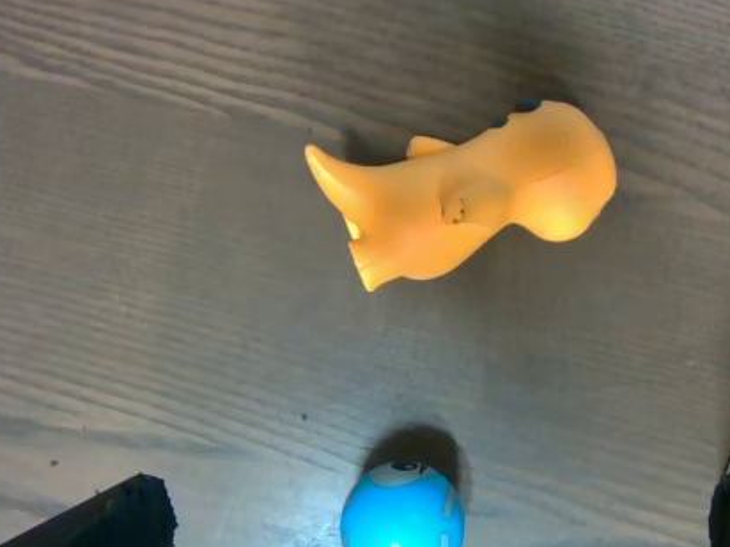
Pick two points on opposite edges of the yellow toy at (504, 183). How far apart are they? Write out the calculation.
Physical size ≈ 13.1 cm
Opposite edges: (344, 217), (614, 160)
Apparent size = √((614 − 344)² + (217 − 160)²) = 276 px
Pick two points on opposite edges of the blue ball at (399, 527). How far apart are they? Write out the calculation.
Physical size ≈ 5.6 cm
Opposite edges: (341, 527), (463, 527)
Apparent size = 463 − 341 = 122 px
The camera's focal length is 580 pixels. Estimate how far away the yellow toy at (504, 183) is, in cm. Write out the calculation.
Depth = focal length × physical size ÷ apparent size = 580 × 13.1 ÷ 276 = 27.5 cm
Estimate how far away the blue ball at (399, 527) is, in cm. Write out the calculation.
Depth = focal length × physical size ÷ apparent size = 580 × 5.6 ÷ 122 = 26.6 cm
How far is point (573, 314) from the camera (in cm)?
32.0
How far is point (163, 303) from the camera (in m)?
0.317
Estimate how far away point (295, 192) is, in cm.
32.4
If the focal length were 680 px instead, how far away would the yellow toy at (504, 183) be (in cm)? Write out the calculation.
Depth = focal length × physical size ÷ apparent size = 680 × 13.1 ÷ 276 = 32.3 cm
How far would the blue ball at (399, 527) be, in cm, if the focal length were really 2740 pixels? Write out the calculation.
Depth = focal length × physical size ÷ apparent size = 2740 × 5.6 ÷ 122 = 125.8 cm
